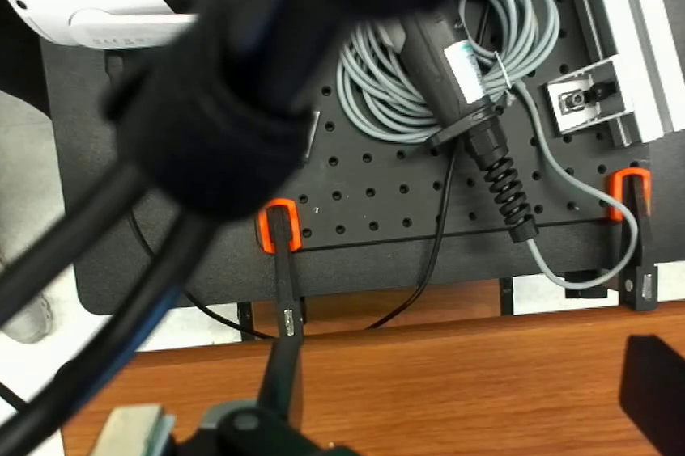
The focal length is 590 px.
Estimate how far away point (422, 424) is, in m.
0.459
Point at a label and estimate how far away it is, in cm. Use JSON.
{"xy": [461, 55], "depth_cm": 41.5}
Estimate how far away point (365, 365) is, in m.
0.451
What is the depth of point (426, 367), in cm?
45.3
